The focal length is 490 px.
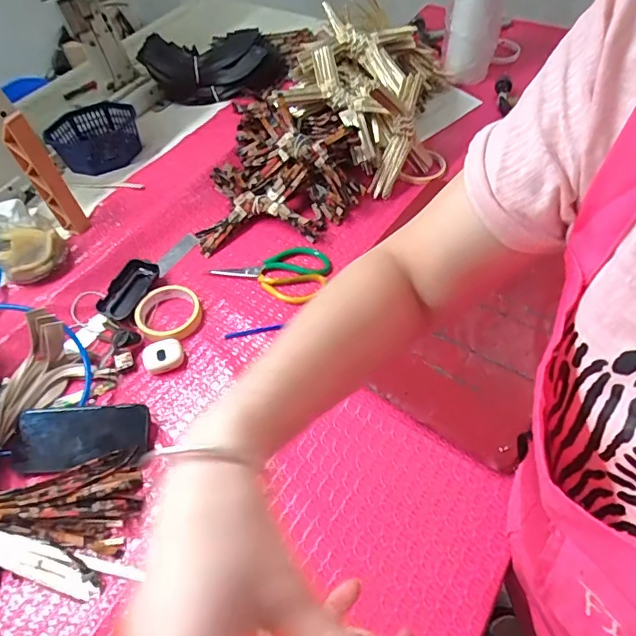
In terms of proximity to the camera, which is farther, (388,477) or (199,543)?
(388,477)

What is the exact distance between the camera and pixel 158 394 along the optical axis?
0.656 meters

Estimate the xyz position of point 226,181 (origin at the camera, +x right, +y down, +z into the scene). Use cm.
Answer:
(-14.6, -21.8, 78.3)

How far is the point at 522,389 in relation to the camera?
1.953 feet

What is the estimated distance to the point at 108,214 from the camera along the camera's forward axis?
0.806 metres

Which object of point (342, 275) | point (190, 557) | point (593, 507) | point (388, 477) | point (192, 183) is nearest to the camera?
point (190, 557)

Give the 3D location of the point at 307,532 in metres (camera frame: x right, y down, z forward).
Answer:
(-0.011, 0.234, 0.535)

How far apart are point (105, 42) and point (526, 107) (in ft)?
3.145

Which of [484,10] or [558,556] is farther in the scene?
[484,10]

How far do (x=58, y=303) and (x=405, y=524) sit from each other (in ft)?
1.858

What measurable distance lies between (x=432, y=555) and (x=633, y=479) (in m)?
0.334

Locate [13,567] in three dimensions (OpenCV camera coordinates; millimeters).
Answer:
(-327, 268, 526)

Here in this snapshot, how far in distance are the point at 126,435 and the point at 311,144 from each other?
0.498 metres

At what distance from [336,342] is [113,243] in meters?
0.625

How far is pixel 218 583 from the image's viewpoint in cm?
16.4

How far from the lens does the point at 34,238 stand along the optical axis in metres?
0.753

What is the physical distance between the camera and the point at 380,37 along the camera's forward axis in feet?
2.621

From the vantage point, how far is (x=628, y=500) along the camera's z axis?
0.236m

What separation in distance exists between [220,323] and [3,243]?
0.370 metres

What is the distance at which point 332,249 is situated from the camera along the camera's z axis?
781mm

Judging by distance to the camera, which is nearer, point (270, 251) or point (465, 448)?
point (465, 448)

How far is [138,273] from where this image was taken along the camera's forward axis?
762mm

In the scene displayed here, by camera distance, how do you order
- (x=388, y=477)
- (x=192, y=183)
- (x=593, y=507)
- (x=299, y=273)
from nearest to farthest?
(x=593, y=507), (x=388, y=477), (x=299, y=273), (x=192, y=183)
